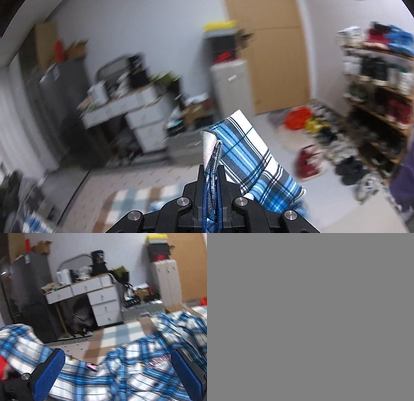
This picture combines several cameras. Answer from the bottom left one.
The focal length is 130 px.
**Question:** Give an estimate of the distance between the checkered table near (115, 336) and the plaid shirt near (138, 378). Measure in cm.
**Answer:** Around 26.8 cm.

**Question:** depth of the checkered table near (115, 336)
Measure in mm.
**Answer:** I'd say 532 mm.

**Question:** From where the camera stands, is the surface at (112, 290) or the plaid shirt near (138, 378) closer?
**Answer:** It looks like the plaid shirt near (138, 378) is nearer.

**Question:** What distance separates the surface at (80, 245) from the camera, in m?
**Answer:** The depth is 1.669 m.

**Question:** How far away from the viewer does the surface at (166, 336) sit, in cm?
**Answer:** About 37.0 cm from the camera.

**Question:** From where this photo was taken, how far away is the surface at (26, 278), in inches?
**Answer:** The camera is 57.6 in from the surface at (26, 278).

